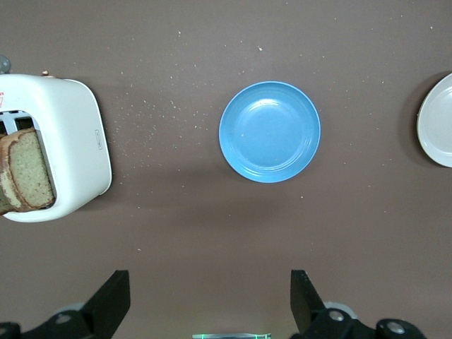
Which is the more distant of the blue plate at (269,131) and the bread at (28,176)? Probably the blue plate.
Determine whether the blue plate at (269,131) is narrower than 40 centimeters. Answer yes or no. Yes
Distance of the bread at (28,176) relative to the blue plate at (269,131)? About 40.7 centimeters, straight-line.
